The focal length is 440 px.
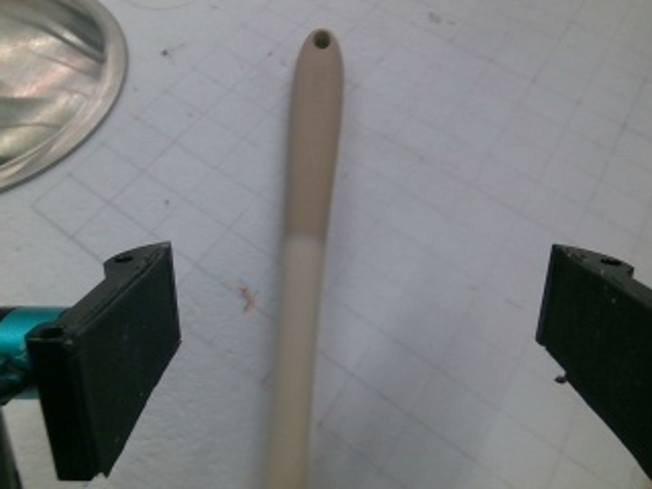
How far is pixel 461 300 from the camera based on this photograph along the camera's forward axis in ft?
0.565

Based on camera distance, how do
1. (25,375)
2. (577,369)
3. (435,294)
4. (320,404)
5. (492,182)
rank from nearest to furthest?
(25,375)
(577,369)
(320,404)
(435,294)
(492,182)

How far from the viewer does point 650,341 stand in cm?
6.9

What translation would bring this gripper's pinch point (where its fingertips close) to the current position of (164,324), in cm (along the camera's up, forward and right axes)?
(-0.9, -2.3, -4.0)

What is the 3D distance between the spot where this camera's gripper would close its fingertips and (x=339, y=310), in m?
0.055

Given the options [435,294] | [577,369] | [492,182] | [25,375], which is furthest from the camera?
[492,182]

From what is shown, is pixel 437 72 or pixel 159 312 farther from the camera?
pixel 437 72

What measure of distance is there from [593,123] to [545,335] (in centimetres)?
16.8

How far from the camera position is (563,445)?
15.2 centimetres

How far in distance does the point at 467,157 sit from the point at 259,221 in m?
0.099

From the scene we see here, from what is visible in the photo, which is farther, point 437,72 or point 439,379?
point 437,72

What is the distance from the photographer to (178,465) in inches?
5.48

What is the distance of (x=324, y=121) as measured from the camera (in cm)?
19.5

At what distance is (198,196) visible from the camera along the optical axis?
0.183m

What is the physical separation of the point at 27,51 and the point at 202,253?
13.7cm

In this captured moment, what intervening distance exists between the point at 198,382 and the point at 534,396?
0.119m

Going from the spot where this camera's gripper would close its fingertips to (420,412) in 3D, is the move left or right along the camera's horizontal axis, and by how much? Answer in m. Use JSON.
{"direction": "right", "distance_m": 0.026}

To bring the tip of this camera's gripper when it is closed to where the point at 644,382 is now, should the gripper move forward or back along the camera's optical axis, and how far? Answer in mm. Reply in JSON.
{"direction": "back", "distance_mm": 43}

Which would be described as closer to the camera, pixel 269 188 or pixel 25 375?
pixel 25 375

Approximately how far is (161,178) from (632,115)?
23.0cm

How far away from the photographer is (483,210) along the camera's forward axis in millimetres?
191

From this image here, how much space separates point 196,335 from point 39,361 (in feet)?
0.328

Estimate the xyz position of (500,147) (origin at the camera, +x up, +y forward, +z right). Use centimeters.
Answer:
(4.5, 20.8, 8.1)

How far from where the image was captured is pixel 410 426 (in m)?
0.150

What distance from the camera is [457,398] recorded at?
0.156m

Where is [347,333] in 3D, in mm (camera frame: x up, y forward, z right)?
(-33, 163, 8)

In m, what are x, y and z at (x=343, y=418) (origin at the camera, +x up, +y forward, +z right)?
(-0.059, 0.150, 0.006)
